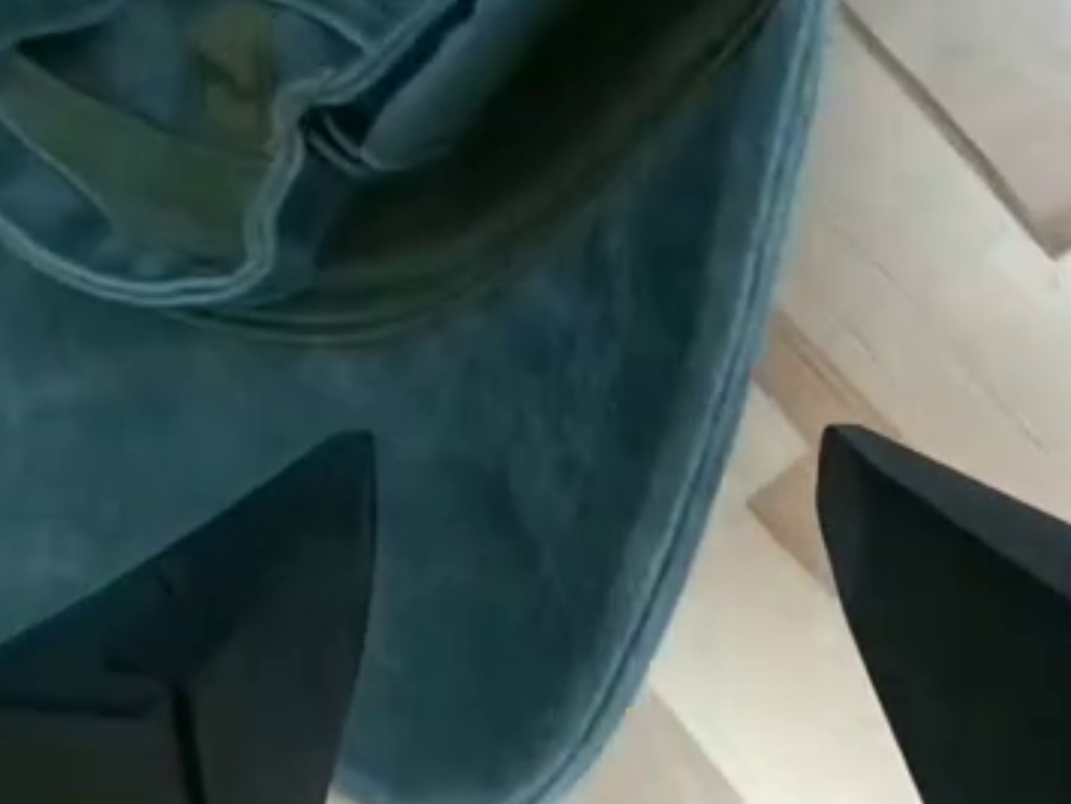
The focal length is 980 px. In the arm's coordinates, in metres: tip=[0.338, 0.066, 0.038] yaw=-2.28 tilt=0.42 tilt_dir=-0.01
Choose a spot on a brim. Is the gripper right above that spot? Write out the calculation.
Brim: pixel (473, 383)
Where the gripper would land: (632, 465)
Offset right in the picture ≈ -0.025 m
Offset up in the picture ≈ 0.008 m
Picture right, in the arm's axes = (cos(yaw), sin(yaw)) = (cos(-2.28), sin(-2.28)) = (-0.651, -0.759)
Picture up, in the arm's axes = (-sin(yaw), cos(yaw)) = (0.759, -0.651)
Move = offset right × picture right + offset up × picture up = -0.025 × (-0.651, -0.759) + 0.008 × (0.759, -0.651) = (0.022, 0.014) m
Goal = tip + move = (0.338, 0.066) + (0.022, 0.014) = (0.360, 0.080) m
Distance to move = √(0.022² + 0.014²) = 0.026 m
Lined up (within 0.02 m)? 0.026 ≥ 0.02, so no
